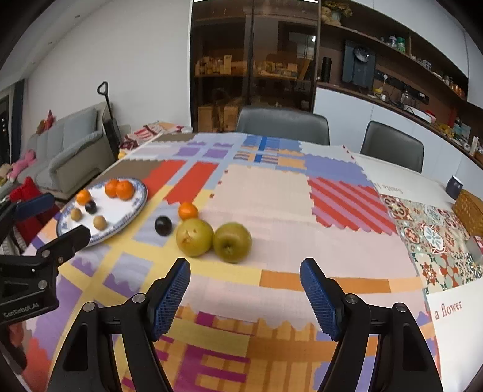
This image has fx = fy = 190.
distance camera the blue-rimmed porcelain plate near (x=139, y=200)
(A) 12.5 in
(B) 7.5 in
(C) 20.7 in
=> A
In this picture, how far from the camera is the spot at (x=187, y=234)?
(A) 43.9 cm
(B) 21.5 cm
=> B
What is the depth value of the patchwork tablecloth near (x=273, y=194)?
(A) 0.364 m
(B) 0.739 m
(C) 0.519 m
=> A
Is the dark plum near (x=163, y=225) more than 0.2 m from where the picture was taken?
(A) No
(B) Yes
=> B
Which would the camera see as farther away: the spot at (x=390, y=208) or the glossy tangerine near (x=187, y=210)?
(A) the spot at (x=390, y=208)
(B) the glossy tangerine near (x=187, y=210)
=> A
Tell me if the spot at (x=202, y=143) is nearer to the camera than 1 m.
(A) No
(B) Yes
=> B
